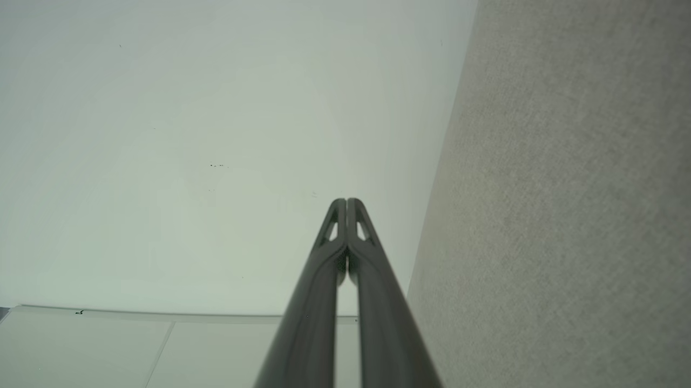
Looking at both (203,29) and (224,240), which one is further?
(224,240)

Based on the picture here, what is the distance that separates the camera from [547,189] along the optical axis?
0.581ft

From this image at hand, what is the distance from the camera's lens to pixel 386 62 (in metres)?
0.534

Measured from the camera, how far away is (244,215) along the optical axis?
30.17 inches

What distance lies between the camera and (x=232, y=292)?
88.5 cm

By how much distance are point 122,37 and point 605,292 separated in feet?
2.628

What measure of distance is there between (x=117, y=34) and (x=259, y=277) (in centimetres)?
71.7

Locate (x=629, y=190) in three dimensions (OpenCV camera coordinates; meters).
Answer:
(0.141, 0.000, 0.124)

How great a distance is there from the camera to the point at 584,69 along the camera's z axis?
0.486ft

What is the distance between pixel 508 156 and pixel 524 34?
0.316 ft

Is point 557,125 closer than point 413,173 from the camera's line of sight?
Yes

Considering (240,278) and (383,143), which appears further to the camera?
(240,278)

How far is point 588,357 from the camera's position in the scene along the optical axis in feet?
0.471

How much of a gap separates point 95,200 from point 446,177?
2.858 feet

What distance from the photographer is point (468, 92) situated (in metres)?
0.304

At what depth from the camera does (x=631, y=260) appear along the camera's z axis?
0.123 m

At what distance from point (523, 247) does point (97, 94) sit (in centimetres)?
83.2

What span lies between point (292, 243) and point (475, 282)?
24.96 inches

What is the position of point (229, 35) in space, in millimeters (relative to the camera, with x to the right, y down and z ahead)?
(-228, -310, 519)

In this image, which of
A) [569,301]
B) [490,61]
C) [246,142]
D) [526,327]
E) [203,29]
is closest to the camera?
[569,301]

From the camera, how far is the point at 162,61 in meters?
0.548

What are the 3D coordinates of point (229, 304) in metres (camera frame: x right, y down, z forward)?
(-0.398, 0.395, 0.910)

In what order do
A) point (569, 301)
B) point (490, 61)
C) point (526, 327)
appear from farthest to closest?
1. point (490, 61)
2. point (526, 327)
3. point (569, 301)
